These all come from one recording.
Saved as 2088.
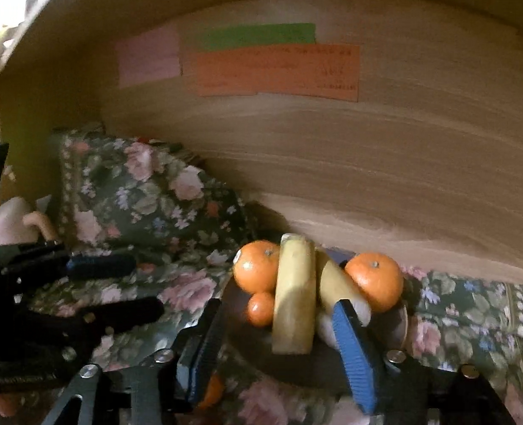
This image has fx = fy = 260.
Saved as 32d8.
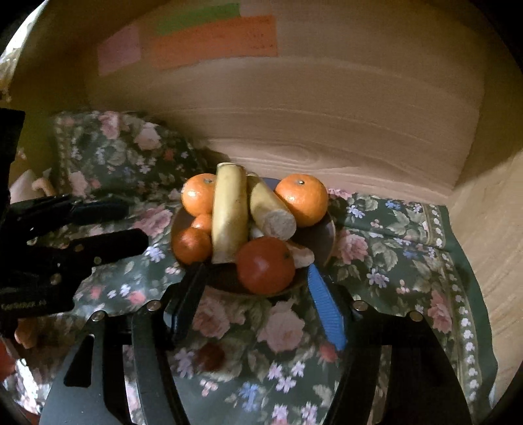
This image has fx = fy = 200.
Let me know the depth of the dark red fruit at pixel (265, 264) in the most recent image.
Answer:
15.0 cm
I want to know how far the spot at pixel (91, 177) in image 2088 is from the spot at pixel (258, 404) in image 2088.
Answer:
33.0 cm
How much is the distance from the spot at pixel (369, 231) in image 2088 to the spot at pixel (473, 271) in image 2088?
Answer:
16.5 cm
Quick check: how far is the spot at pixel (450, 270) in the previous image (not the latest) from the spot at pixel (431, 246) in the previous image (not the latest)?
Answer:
5.1 cm
